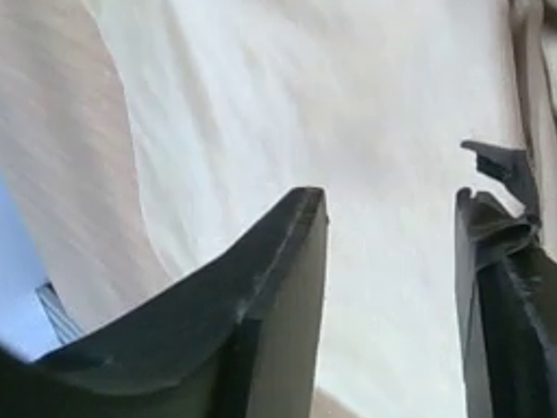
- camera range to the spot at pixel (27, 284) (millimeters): 954
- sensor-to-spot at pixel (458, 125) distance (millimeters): 217
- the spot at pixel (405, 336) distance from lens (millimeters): 302
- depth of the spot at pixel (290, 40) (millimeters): 259
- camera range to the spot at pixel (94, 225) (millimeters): 636
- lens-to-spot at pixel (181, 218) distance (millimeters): 389
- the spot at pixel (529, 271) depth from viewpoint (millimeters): 100
